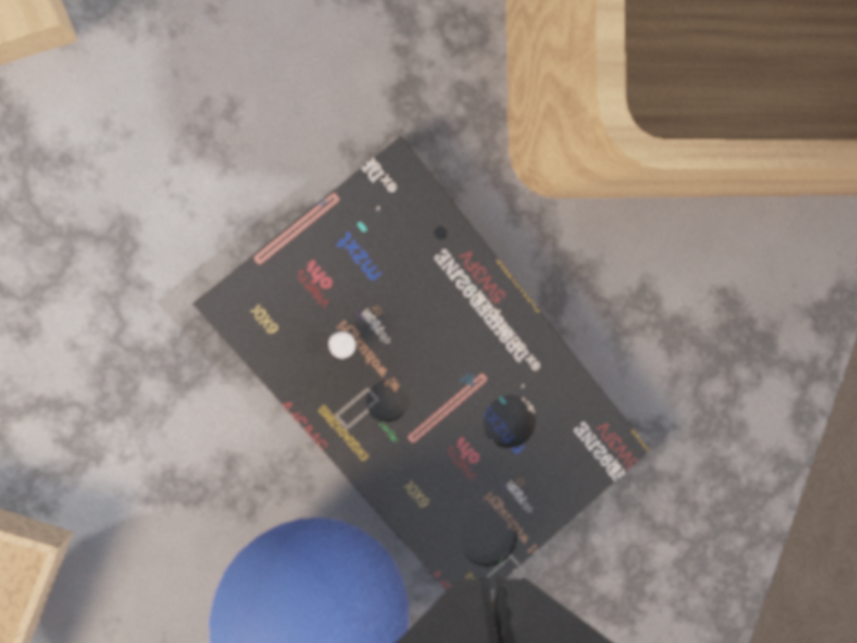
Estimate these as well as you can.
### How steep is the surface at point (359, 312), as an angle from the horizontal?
0 degrees

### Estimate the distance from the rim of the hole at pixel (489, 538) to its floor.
0.4cm

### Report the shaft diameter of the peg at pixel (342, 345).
0.9cm

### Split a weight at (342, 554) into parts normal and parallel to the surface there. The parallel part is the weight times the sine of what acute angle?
62 degrees

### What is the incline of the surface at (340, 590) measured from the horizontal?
38 degrees

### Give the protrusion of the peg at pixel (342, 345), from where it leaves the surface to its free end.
0.9cm

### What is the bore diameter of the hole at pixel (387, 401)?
1.8cm

